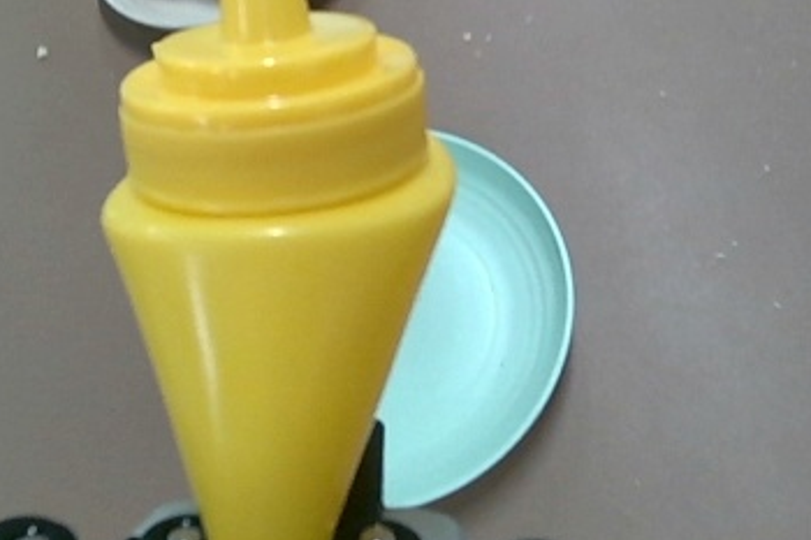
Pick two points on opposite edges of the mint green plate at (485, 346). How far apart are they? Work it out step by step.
Physical size ≈ 15.7 cm
Edges: (450, 492), (516, 175)
Size in the image = √((516 - 450)² + (492 - 175)²) = 324 px
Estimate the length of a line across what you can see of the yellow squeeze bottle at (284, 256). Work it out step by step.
Physical size ≈ 4.0 cm
Edges: (104, 205), (414, 293)
Size in the image = √((414 - 104)² + (293 - 205)²) = 322 px
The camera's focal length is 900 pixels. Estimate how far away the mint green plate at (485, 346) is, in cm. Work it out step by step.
Depth = focal length × physical size / size in the image = 900 × 15.7 / 324 = 43.6 cm
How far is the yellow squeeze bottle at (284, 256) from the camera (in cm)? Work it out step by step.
Depth = focal length × physical size / size in the image = 900 × 4.0 / 322 = 11.2 cm
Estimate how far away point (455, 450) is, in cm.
40.6
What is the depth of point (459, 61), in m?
0.536
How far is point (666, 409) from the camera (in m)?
0.407
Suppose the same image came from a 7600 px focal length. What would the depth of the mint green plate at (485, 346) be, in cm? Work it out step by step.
Depth = focal length × physical size / size in the image = 7600 × 15.7 / 324 = 368.3 cm
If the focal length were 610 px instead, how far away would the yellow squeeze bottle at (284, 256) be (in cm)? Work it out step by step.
Depth = focal length × physical size / size in the image = 610 × 4.0 / 322 = 7.6 cm
